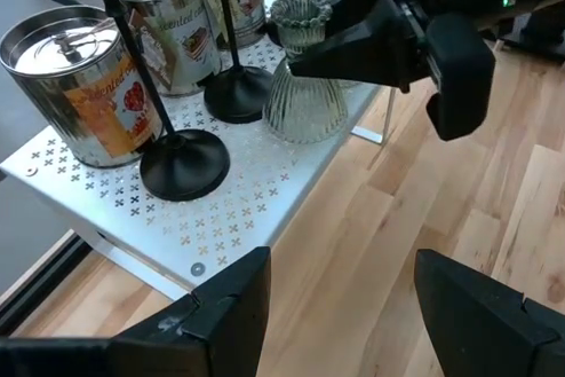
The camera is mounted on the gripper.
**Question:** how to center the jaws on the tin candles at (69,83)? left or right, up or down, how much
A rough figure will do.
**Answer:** Left 16cm, up 5cm.

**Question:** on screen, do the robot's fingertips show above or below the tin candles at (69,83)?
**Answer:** Below.

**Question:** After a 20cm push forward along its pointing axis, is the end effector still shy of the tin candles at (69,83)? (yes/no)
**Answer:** No.

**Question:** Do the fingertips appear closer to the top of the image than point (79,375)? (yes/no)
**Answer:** Yes.

